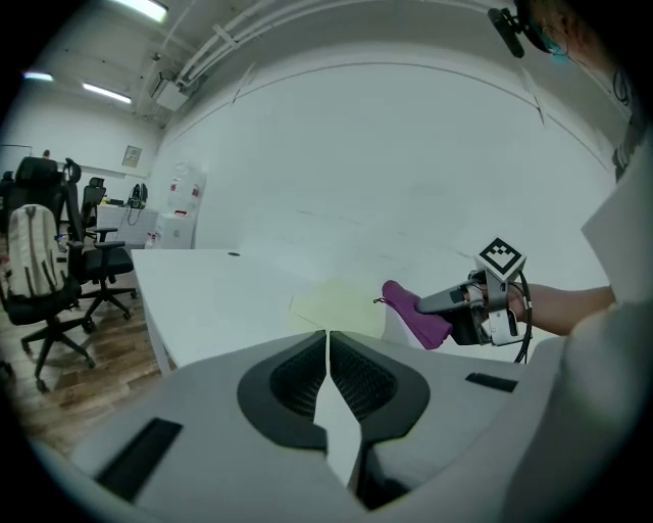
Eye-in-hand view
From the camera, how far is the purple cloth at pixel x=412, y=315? About 23.5 cm
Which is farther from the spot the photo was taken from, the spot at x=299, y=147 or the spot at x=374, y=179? The spot at x=299, y=147
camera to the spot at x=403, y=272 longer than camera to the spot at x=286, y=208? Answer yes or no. No
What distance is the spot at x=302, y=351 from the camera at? About 8.0 cm
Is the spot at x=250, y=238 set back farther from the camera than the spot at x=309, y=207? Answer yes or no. Yes
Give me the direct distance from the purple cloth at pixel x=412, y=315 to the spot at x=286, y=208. About 75.8 cm
